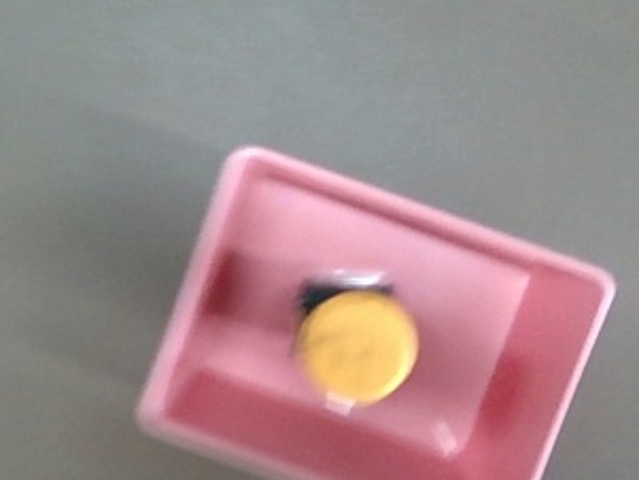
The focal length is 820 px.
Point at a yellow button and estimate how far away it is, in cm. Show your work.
Pixel: (359, 338)
Edges: (298, 347), (417, 347)
Size in pixels = 417 - 298 = 119 px
Actual size ≈ 4.1 cm
Distance from the camera = focal length × actual size / size in pixels = 820 × 4.1 / 119 = 28.3 cm
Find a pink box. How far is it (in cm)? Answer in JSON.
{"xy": [506, 311], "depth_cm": 36.4}
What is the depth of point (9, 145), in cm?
36.6
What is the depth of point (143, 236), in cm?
36.8
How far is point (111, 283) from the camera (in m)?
0.370
